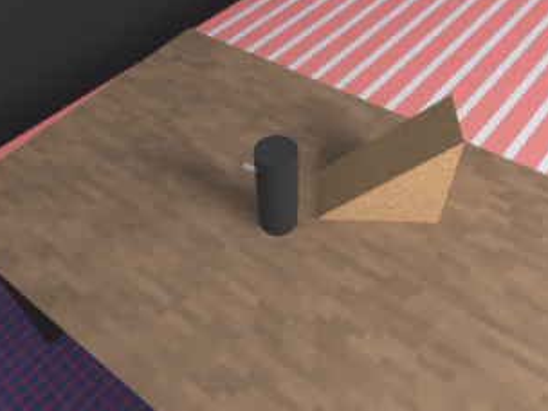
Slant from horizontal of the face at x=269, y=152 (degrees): 0 degrees
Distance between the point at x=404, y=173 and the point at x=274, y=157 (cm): 10.7 centimeters
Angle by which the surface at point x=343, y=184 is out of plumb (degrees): 47 degrees
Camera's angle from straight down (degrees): 39 degrees
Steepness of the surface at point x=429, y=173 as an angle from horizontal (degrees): 90 degrees
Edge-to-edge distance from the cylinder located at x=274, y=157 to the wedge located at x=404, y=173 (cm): 1.6 centimeters
